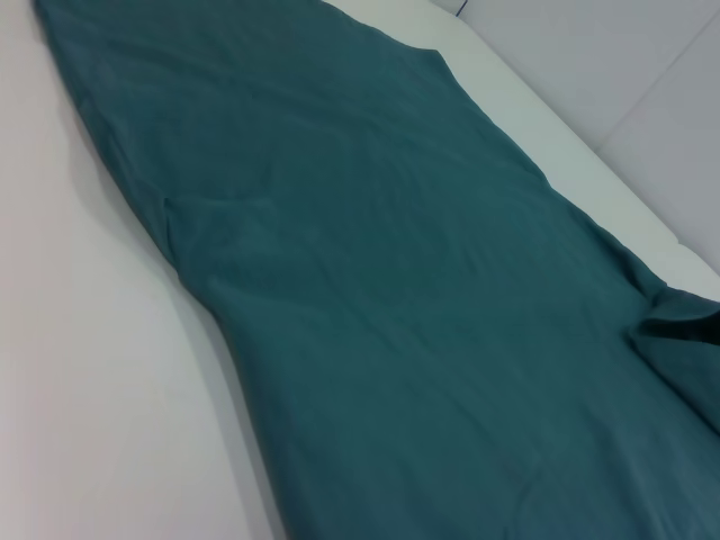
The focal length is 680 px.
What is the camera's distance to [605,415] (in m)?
0.399

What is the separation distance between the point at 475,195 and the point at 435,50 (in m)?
0.345

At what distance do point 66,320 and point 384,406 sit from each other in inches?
5.14

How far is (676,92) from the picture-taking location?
3.090 feet

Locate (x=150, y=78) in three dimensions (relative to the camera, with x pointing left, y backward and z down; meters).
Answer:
(0.117, -0.400, -0.114)

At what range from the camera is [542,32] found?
1.108m

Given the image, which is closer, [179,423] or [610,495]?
[179,423]

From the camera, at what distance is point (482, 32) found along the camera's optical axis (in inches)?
47.19

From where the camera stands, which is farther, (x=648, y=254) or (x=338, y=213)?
(x=648, y=254)

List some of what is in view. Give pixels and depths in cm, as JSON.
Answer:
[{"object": "shirt", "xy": [394, 282], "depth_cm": 38.0}]

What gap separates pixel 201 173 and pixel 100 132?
0.051 meters

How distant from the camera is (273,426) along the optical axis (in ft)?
0.825

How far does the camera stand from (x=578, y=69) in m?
1.058

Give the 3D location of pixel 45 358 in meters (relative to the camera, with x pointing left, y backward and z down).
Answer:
(0.101, -0.227, 0.027)

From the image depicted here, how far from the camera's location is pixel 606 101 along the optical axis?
1019mm

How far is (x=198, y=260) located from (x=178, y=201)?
3.9cm

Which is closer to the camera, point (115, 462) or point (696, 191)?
point (115, 462)

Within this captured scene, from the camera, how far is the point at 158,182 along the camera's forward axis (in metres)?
0.327
